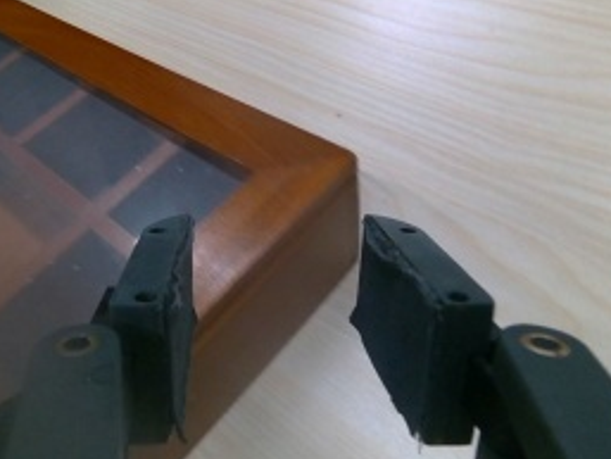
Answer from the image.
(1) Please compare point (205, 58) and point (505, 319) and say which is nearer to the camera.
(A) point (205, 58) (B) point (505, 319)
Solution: B
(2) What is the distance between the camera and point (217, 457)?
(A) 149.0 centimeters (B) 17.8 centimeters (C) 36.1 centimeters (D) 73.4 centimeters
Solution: B
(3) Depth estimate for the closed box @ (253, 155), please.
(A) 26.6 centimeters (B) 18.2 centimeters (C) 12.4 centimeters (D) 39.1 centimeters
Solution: B
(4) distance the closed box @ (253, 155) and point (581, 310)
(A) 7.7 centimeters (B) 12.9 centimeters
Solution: B
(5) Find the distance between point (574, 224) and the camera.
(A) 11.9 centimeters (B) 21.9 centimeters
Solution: B
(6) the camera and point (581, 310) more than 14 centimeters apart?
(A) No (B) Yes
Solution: B
